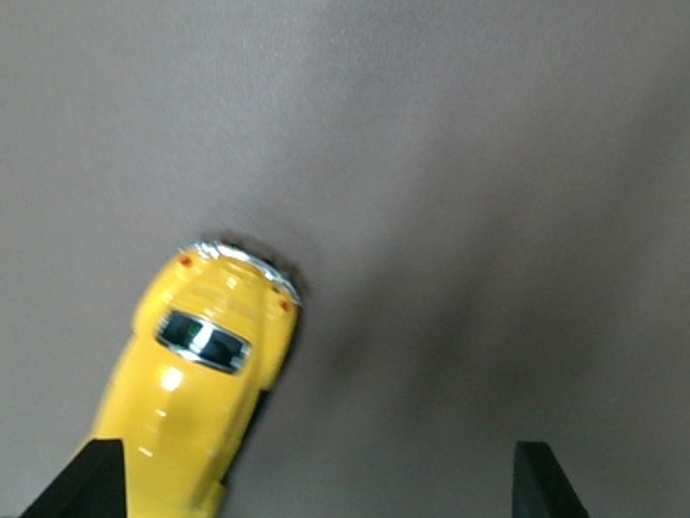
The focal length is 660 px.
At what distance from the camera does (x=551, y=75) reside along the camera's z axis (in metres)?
0.199

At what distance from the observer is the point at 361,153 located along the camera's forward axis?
20.6 cm

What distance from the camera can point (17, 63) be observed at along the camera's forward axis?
0.666 ft

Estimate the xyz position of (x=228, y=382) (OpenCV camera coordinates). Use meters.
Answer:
(-0.033, 0.035, 0.191)

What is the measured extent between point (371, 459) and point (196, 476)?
5.9 cm

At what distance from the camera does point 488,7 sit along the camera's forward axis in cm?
19.5

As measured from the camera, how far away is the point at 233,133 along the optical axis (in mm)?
206

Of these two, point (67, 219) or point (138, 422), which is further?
point (67, 219)

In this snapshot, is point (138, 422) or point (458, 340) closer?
point (138, 422)

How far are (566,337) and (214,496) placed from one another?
125 millimetres

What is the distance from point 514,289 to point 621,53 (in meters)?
0.081

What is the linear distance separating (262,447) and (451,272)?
0.086 metres

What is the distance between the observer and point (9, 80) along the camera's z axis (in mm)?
204

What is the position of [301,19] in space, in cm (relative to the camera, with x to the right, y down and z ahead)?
(-1.3, -7.4, 19.8)

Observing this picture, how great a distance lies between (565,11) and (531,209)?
2.45 inches

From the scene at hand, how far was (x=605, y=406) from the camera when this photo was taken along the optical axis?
220 mm

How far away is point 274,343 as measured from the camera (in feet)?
0.646

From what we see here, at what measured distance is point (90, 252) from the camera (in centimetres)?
21.5

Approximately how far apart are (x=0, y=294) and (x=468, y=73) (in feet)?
0.547

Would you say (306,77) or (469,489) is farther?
(469,489)

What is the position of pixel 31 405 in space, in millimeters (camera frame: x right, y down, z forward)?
(-105, 49, 227)
